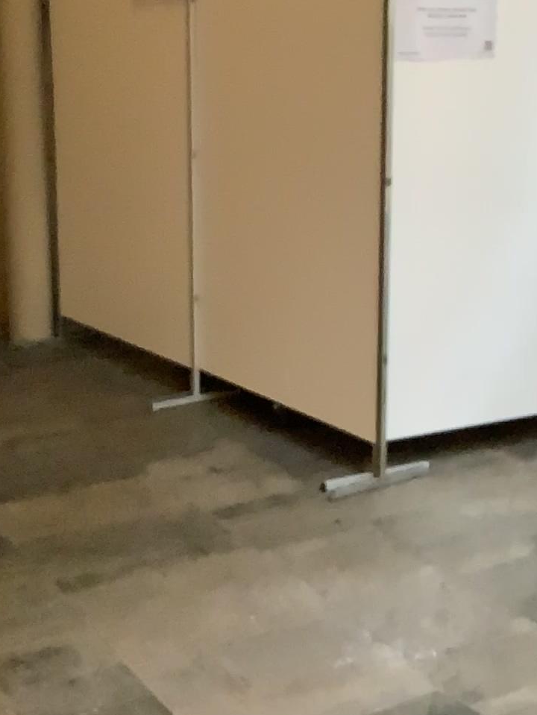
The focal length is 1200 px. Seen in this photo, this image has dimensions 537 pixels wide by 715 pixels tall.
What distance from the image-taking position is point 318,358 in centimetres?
430

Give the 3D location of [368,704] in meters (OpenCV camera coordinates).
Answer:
(0.23, 0.79, 2.80)

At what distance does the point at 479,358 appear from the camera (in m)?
4.28

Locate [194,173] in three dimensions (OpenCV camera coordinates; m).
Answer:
(-0.30, -0.75, 4.83)

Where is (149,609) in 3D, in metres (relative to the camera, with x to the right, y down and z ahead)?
(-0.31, 0.67, 3.24)

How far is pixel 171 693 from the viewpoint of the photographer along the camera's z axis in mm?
2837

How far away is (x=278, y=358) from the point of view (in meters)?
4.53

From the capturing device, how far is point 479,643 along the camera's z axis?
3.07 m

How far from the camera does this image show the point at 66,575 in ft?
11.3

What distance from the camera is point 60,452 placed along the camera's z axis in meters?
4.41

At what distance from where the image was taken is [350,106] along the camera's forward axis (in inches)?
155

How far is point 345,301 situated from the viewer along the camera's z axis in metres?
4.12
